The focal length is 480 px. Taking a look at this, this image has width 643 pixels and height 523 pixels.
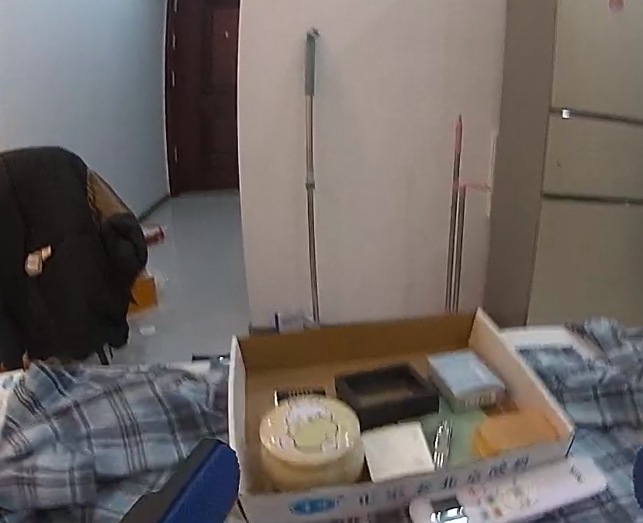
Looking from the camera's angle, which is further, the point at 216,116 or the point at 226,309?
the point at 216,116

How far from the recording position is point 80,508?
0.907 ft

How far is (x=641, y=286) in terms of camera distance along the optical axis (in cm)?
130.8

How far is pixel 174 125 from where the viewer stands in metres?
4.158

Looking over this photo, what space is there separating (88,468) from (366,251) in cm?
155.1

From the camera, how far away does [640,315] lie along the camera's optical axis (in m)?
1.348

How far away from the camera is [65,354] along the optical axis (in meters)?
1.364

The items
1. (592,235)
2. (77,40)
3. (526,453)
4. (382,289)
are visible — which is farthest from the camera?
(77,40)

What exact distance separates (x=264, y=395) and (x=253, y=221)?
4.600 ft

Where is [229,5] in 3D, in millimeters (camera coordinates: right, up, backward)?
(-935, 2248, -3763)

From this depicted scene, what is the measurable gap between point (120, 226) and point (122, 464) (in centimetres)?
118.8

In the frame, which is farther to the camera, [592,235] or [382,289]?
[382,289]

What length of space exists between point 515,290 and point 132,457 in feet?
4.528

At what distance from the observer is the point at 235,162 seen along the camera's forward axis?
167.15 inches

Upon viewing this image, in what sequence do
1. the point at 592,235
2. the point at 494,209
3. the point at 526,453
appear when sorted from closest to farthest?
the point at 526,453, the point at 592,235, the point at 494,209

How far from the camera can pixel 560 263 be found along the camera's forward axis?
1.294 meters

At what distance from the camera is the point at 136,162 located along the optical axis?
3.587 meters

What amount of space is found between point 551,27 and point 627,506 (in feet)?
4.074

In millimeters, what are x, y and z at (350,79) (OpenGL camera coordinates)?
(75, 633, -1585)

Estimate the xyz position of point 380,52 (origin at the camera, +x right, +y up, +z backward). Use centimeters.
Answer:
(17.2, 73.0, -154.7)

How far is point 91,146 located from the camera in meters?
2.827

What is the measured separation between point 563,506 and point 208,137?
4.301m
